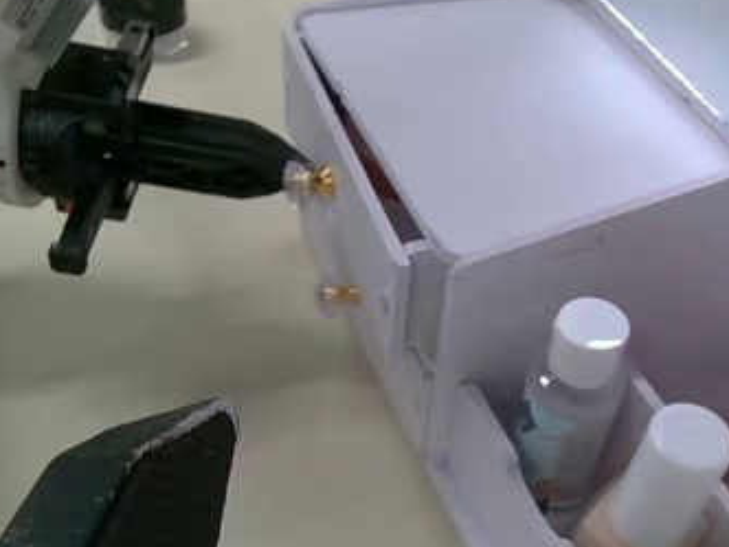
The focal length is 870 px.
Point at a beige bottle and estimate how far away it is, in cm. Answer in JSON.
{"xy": [637, 539], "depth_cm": 25.7}
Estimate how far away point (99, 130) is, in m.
0.31
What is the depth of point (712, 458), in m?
0.23
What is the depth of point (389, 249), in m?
0.29
